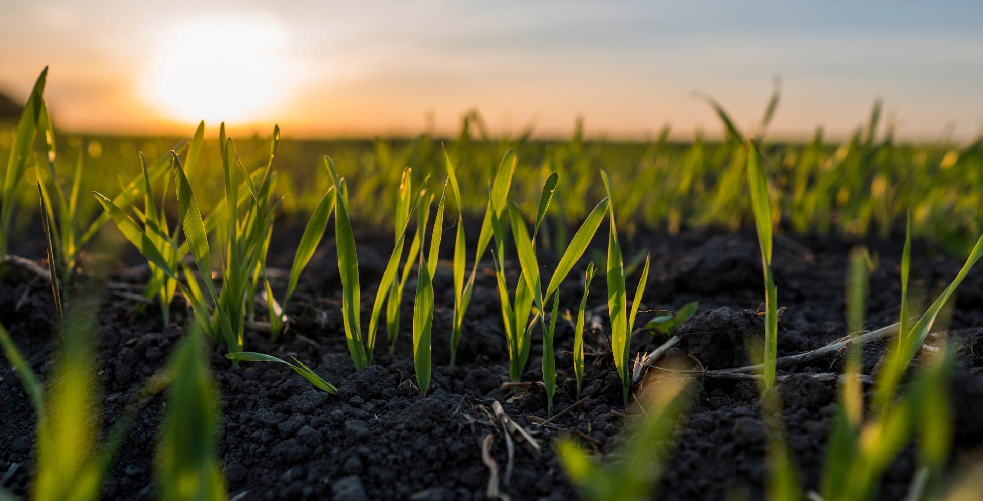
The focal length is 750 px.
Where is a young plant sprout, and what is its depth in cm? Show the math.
Position in the image: (765, 246)
Edges: (753, 139), (773, 385)
Size in the image = sqrt((773 - 753)**2 + (385 - 139)**2) = 247 px
Actual size ~ 10.5 cm
Distance from the camera = focal length * actual size / size in the image = 750 * 10.5 / 247 = 31.9 cm
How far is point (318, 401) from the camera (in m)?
0.395
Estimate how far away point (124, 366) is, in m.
0.447
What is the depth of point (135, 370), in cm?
45.1
